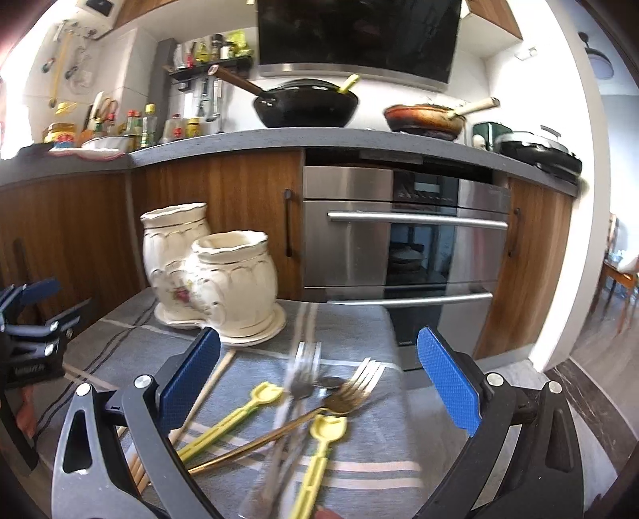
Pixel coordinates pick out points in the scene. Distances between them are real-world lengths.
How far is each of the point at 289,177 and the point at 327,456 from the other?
1.662ft

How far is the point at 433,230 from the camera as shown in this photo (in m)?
0.57

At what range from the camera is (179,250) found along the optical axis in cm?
23.6

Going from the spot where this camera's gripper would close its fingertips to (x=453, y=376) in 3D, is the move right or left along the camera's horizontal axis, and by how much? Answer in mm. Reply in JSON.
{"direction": "right", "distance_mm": 48}

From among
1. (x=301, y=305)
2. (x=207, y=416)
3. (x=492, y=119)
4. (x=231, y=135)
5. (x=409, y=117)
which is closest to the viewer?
(x=207, y=416)

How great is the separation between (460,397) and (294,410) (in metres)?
0.15

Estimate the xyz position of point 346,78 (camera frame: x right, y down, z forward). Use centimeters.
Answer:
(14.1, -85.9, 91.0)

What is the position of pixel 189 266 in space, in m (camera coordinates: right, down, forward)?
(-0.133, 0.005, 0.233)

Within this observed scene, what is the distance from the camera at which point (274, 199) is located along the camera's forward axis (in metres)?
0.53

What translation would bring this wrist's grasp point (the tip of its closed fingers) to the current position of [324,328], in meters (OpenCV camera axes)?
(0.008, 0.046, 0.166)

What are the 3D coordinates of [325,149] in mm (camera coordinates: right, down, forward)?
(20, -260, 527)

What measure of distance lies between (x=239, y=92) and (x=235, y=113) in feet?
0.38

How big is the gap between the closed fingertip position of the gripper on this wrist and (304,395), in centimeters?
10.7

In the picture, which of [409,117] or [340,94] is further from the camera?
[409,117]

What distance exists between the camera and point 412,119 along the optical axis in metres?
0.68

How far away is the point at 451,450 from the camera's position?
48.4 cm

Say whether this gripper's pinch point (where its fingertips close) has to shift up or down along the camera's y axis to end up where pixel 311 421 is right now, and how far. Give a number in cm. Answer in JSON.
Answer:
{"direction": "down", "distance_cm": 9.1}

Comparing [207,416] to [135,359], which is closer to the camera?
[207,416]

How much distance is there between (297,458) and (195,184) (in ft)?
1.87

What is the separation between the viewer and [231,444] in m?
0.14

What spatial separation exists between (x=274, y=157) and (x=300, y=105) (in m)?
0.25

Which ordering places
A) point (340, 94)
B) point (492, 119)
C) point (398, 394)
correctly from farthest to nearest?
point (492, 119), point (340, 94), point (398, 394)

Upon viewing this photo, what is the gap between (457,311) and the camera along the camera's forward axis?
2.110ft

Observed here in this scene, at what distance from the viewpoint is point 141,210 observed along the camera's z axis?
0.53 m

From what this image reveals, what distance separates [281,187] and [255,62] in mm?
862

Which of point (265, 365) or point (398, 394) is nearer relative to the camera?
point (398, 394)

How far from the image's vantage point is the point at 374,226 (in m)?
0.56
